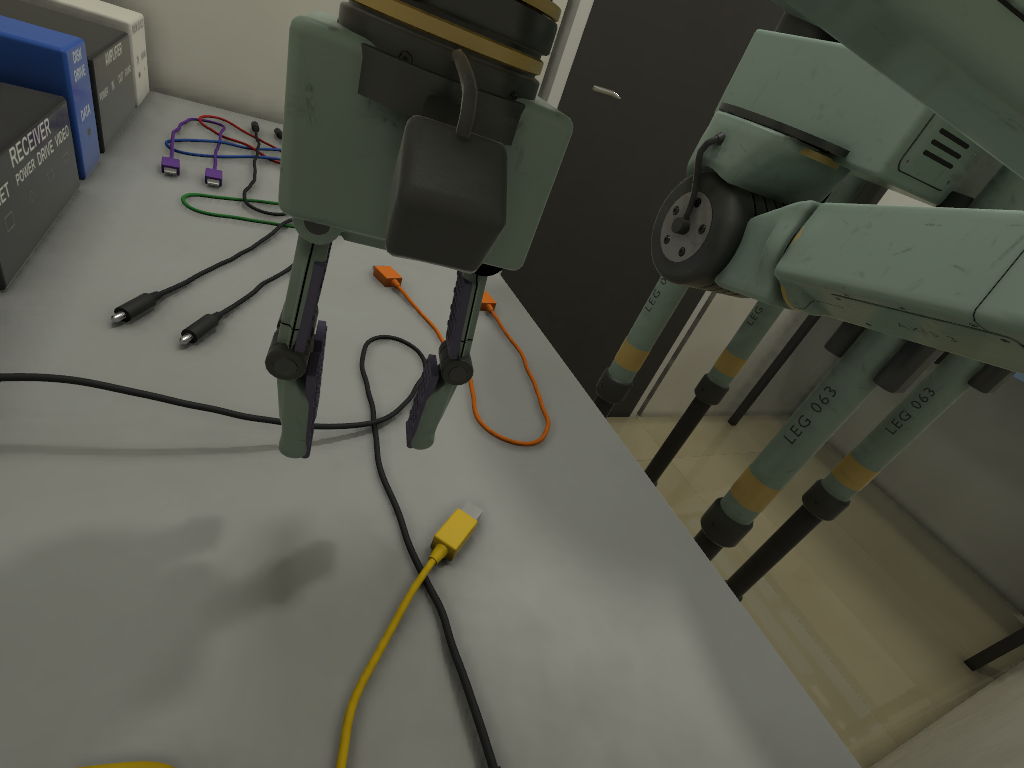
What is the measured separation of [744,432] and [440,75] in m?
2.37

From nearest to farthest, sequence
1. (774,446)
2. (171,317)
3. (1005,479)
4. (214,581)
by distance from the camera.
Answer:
(214,581), (171,317), (774,446), (1005,479)

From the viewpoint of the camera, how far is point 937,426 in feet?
6.66

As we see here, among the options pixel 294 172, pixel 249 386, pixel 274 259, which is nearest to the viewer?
pixel 294 172

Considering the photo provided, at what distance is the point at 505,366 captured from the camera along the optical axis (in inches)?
19.13

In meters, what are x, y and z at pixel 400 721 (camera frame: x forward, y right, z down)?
(0.217, -0.050, 0.152)

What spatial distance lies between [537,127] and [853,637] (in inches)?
71.70

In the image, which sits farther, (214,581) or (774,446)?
(774,446)

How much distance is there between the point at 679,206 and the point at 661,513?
0.30 m

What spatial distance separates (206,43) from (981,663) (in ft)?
8.15

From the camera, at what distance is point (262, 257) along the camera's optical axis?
0.50 metres

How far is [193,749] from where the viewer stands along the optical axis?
0.19 m

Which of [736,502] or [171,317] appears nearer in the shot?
[171,317]

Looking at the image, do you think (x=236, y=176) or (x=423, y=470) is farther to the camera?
(x=236, y=176)

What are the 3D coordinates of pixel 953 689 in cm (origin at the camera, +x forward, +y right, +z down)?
(139.3, 127.3, 88.1)

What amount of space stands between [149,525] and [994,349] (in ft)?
1.56

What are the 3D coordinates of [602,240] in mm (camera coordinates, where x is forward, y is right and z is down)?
(1379, 258, -410)

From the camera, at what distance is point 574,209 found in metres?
1.28

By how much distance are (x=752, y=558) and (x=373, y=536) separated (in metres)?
0.78

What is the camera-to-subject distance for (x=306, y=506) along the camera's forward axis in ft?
0.94

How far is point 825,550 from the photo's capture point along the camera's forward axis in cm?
171.4

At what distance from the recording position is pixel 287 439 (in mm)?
211

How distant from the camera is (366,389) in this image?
384mm
